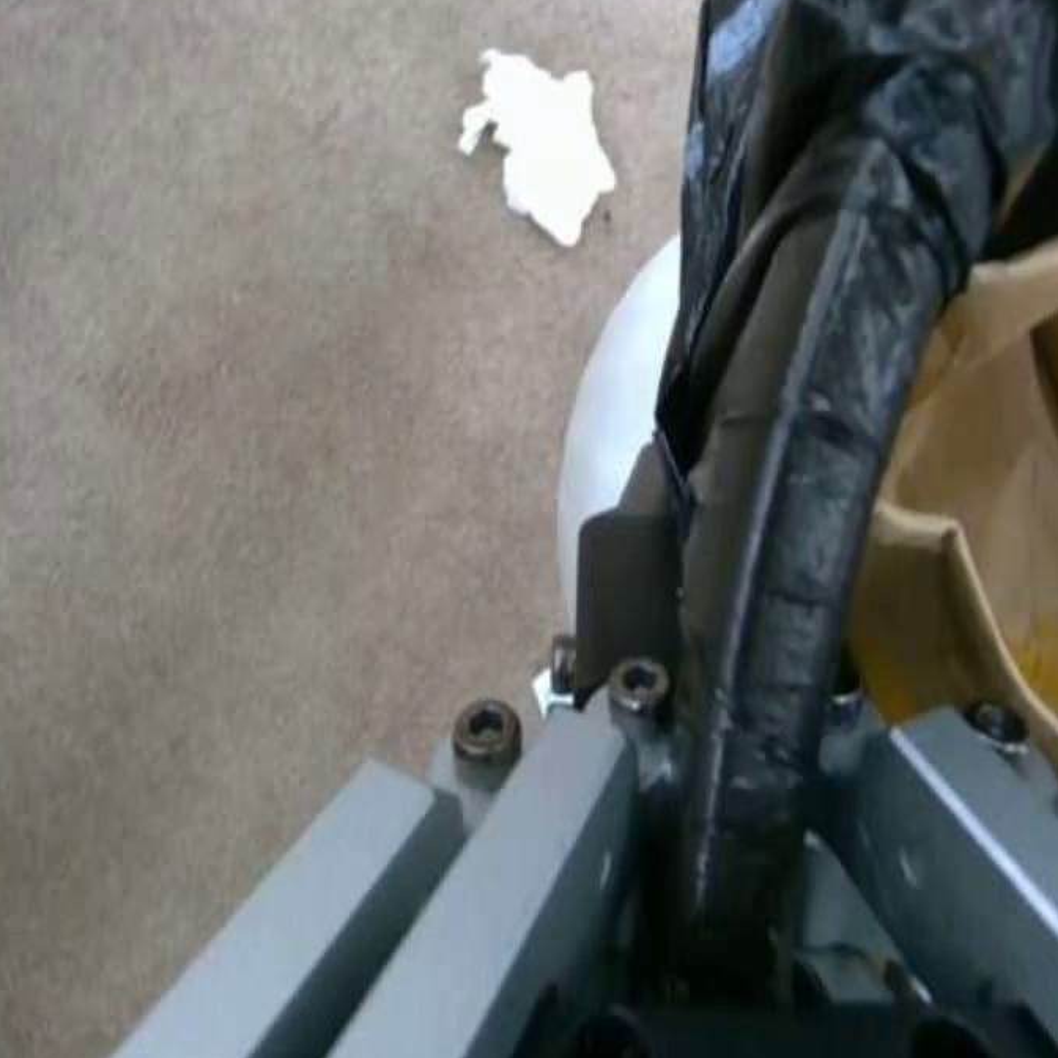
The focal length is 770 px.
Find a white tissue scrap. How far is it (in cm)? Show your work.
Pixel: (559, 170)
Endpoints: (504, 186), (582, 72)
Span in the image = sqrt((582 - 504)^2 + (186 - 72)^2) = 138 px
Real span ≈ 10.1 cm
Depth = focal length * real span / span in the image = 770 * 10.1 / 138 = 56.4 cm
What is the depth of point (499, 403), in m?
0.485
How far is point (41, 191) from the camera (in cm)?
40.6
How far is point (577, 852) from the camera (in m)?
0.073
